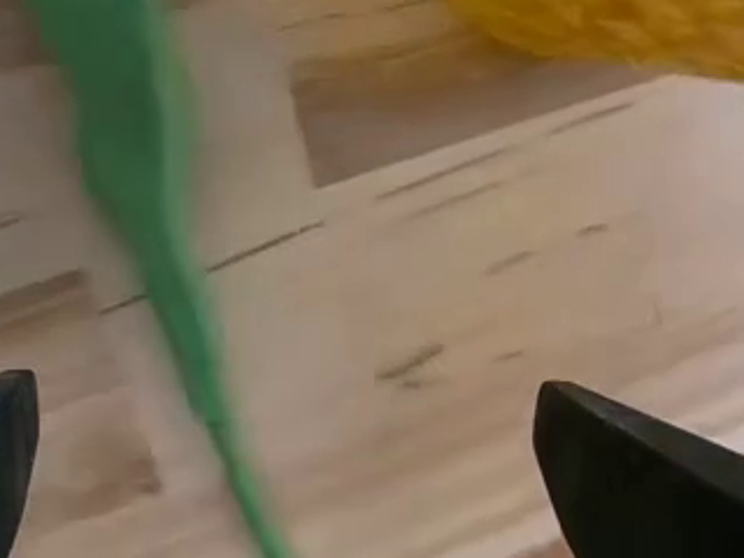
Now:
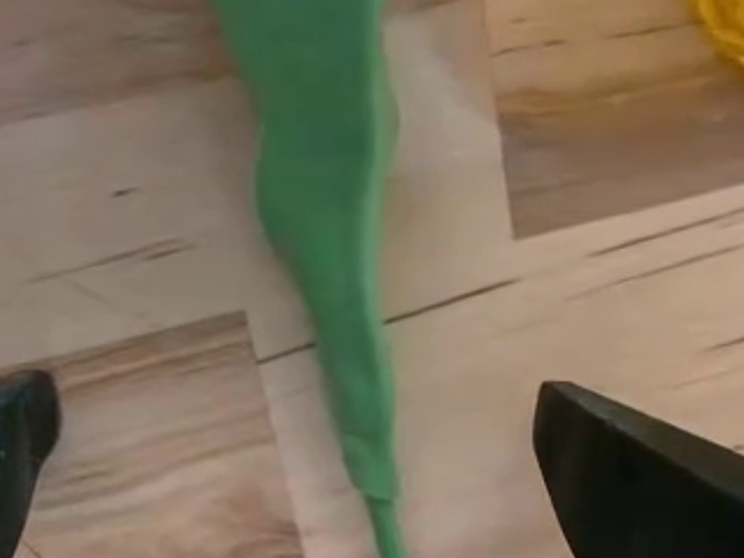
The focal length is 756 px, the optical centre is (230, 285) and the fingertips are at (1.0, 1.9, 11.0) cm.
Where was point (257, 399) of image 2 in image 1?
[101, 348]
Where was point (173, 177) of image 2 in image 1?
[6, 155]
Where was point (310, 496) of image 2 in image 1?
[161, 430]
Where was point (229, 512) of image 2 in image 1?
[89, 450]
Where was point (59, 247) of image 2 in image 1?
out of view
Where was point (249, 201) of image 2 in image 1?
[77, 172]
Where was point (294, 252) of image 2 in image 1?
[120, 216]
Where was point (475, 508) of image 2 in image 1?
[308, 428]
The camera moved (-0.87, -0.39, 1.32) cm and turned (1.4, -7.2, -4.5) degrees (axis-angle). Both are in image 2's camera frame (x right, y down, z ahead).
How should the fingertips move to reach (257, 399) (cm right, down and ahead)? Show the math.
In image 1: (101, 348)
Lens distortion: small
Corrected for the turn = (101, 348) rotated by (-1.4, 7.2, 4.5) degrees = (192, 359)
Parallax in x = 192 - 257 = -65 px
Pixels from centre = 192 - 230 = -38 px
Depth = (focal length * move right - pixels from centre * move ahead) / parallax = (756 * (-0.87) - (-38) * 1.32) / (-65) = (-657.72 - (-50.16)) / (-65) = -607.56 / (-65) = 9.3 cm
Right of the camera = (x - centre x) * depth / focal length = (257 - 230) * 9.3 / 756 = 0.3 cm
Down from the camera = (y - centre y) * depth / focal length = (399 - 285) * 9.3 / 756 = 1.4 cm
Offset = (right, down, depth) - fingertips = (0.3, 1.4, 9.3) - (1.0, 1.9, 11.0) = (-0.7, -0.5, -1.7) cm
Between the fingers? maybe
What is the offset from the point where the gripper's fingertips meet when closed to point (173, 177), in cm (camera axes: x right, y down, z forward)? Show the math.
In image 1: (6, 155)
Lens distortion: small
Corrected for the turn = (6, 155) rotated by (-1.4, 7.2, 4.5) degrees = (116, 164)
Parallax in x = 116 - 173 = -57 px
Pixels from centre = 116 - 230 = -114 px
Depth = (focal length * move right - pixels from centre * move ahead) / parallax = (756 * (-0.87) - (-114) * 1.32) / (-57) = (-657.72 - (-150.48)) / (-57) = -507.24 / (-57) = 8.9 cm
Right of the camera = (x - centre x) * depth / focal length = (173 - 230) * 8.9 / 756 = -0.7 cm
Down from the camera = (y - centre y) * depth / focal length = (177 - 285) * 8.9 / 756 = -1.3 cm
Offset = (right, down, depth) - fingertips = (-0.7, -1.3, 8.9) - (1.0, 1.9, 11.0) = (-1.7, -3.2, -2.1) cm
Between the fingers? no
